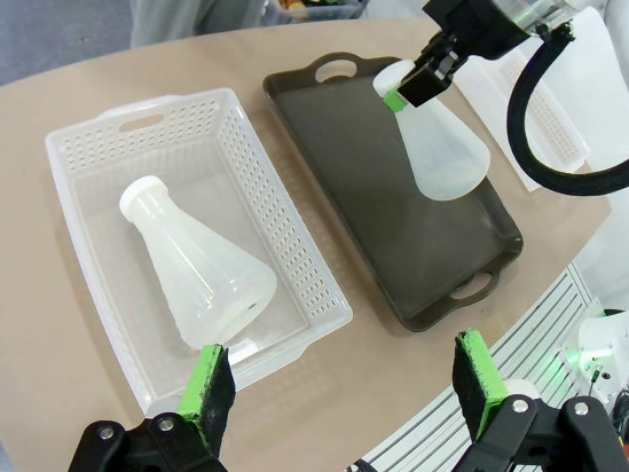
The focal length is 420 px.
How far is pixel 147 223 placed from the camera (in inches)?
14.65

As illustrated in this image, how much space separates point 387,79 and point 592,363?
77.7cm

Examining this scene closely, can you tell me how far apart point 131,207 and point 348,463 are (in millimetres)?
352

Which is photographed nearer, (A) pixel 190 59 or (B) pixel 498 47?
(B) pixel 498 47

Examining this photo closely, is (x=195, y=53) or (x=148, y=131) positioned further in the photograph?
(x=195, y=53)

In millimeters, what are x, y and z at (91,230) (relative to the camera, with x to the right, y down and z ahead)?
(-237, -5, 397)

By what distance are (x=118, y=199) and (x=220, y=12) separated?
0.79 m

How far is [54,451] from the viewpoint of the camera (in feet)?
0.99

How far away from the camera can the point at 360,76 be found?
0.64 metres

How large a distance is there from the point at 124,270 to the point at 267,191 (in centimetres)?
17.2

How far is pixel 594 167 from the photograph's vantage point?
53.72 inches

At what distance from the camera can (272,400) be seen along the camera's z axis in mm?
406

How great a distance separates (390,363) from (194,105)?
370 millimetres

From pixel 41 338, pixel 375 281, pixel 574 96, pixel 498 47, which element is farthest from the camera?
pixel 574 96

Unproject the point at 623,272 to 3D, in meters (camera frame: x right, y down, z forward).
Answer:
(1.259, 0.151, 1.358)

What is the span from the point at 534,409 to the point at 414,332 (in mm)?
422

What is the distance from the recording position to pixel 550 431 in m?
0.09

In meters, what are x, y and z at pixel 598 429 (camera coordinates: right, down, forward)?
(0.069, 0.048, 0.077)

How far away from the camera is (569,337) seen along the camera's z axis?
0.81 m

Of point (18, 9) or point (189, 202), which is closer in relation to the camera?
point (189, 202)

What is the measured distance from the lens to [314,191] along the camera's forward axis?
0.52 m

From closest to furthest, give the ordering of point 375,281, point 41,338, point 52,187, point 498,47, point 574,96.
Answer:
point 498,47
point 41,338
point 52,187
point 375,281
point 574,96

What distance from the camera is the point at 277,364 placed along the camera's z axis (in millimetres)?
348
